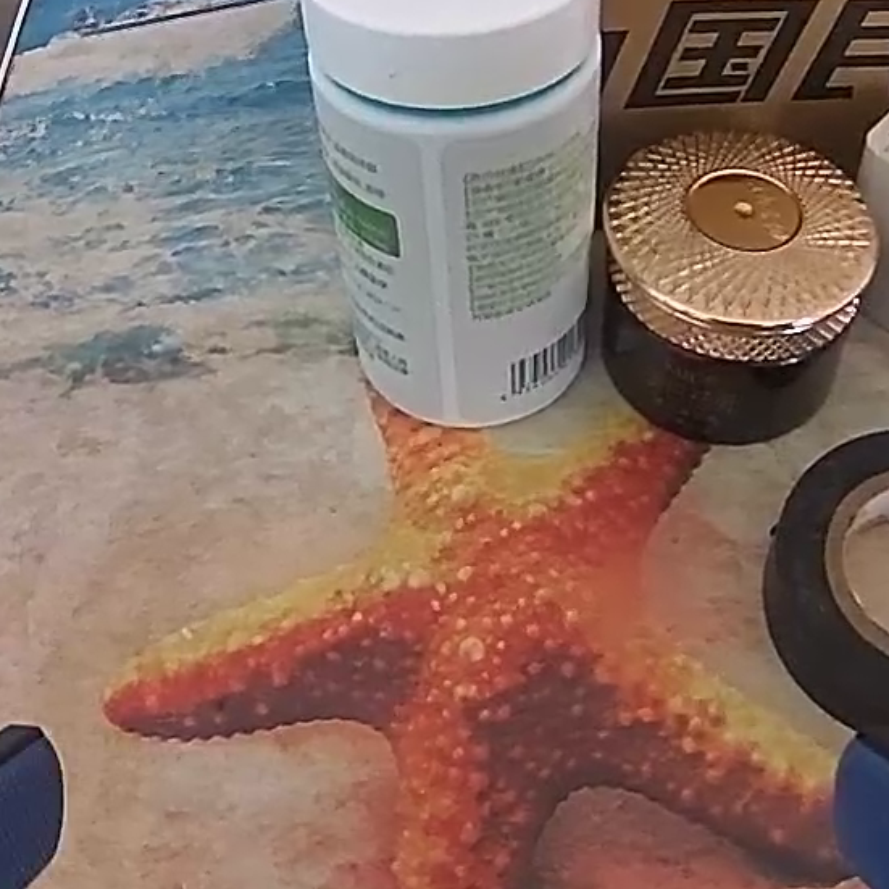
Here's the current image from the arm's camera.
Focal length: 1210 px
> Reading across the image the way English is read, which one comes earlier, the gold-lidded dark jar or the white pill bottle at <452, 0>?
The white pill bottle
> If a scanner read the photo column by column starting from the right, which would it reach first: the white pill bottle at <452, 0> or the gold-lidded dark jar?
The gold-lidded dark jar
